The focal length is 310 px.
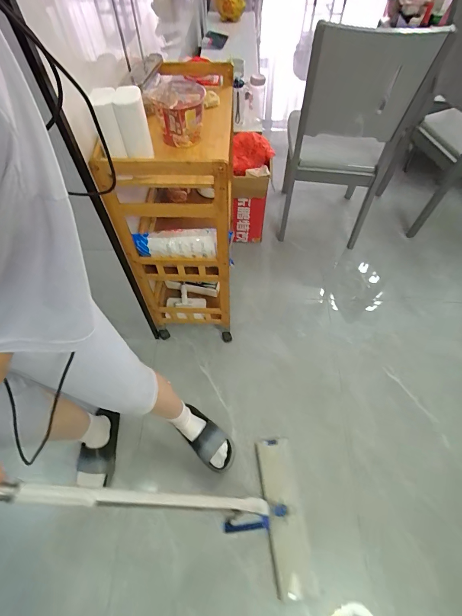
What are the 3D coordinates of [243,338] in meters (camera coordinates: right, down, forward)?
(0.055, 0.130, 1.331)

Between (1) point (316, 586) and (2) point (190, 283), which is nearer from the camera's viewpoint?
(1) point (316, 586)

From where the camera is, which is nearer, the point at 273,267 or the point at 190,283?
the point at 190,283

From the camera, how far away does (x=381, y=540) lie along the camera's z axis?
41.24 inches

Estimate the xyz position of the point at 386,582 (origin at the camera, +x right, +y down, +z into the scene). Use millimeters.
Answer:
(492, 867, 982)

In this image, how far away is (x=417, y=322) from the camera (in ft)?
4.612

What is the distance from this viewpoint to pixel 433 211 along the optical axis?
65.21 inches

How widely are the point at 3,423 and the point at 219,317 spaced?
745 millimetres

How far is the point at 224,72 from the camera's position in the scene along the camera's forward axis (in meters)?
0.963

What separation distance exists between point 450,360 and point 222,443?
1.002 m

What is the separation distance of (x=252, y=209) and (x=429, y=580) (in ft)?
4.941

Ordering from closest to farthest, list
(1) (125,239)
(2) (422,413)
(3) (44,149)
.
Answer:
(3) (44,149) → (1) (125,239) → (2) (422,413)

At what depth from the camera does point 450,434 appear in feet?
3.892

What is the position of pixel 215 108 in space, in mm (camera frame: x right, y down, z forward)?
(-47, -590, 919)

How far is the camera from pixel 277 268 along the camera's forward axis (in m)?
1.776

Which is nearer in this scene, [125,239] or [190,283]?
[125,239]

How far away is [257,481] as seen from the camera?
1.036m

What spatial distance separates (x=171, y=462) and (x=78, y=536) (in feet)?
1.143

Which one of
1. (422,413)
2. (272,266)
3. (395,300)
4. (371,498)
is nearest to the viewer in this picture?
(371,498)

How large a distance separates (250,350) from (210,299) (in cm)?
27.4

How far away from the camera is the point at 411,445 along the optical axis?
1196 mm

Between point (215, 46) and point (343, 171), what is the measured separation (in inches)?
55.37

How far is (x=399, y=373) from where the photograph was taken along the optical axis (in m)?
1.286
